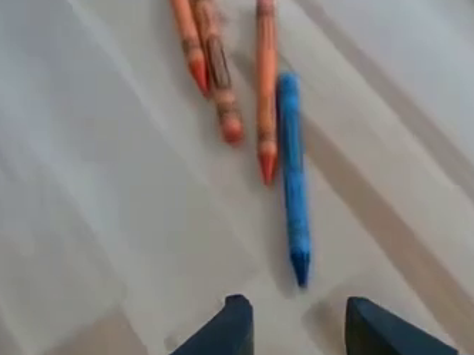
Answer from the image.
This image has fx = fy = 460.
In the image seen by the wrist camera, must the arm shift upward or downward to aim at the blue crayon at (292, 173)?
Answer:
up
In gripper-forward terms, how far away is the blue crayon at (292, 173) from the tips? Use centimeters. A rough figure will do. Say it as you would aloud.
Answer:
nine centimetres
